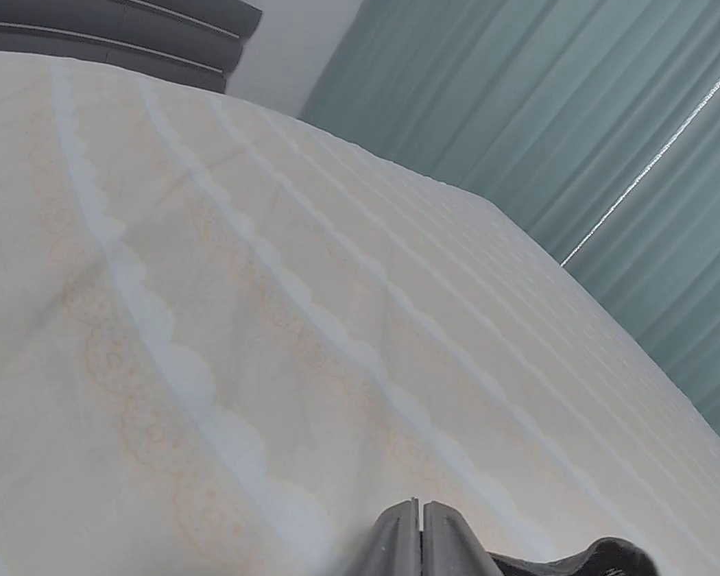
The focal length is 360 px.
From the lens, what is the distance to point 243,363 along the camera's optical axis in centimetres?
13.1

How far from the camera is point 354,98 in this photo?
1.820 metres

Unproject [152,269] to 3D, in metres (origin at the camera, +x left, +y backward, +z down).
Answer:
(0.088, -0.143, -0.009)

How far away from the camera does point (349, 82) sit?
5.993 ft

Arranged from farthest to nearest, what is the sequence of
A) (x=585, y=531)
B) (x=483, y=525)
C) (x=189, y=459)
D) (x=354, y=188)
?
(x=354, y=188) → (x=585, y=531) → (x=483, y=525) → (x=189, y=459)

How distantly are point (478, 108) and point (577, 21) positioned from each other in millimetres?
556

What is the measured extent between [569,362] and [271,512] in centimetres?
35.2

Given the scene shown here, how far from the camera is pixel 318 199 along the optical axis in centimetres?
30.3

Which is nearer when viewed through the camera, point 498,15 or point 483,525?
point 483,525

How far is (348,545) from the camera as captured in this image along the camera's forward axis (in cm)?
9.2

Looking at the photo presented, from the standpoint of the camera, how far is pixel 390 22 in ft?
5.298

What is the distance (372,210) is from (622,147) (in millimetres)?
1263

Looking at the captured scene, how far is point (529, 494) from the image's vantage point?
0.145 meters

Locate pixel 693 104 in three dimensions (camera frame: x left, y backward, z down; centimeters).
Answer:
(-115.9, -87.4, -72.0)

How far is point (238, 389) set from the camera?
0.121m

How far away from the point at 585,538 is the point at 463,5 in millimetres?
1925

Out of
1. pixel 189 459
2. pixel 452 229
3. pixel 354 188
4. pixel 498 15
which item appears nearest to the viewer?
pixel 189 459

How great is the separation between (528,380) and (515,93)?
57.33 inches

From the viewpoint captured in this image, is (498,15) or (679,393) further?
(498,15)

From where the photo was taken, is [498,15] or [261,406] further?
[498,15]

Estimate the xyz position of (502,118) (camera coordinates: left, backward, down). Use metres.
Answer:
(-0.565, -1.338, -0.716)

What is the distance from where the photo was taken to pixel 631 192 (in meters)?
1.060

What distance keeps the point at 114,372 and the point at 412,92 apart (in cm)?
179.9
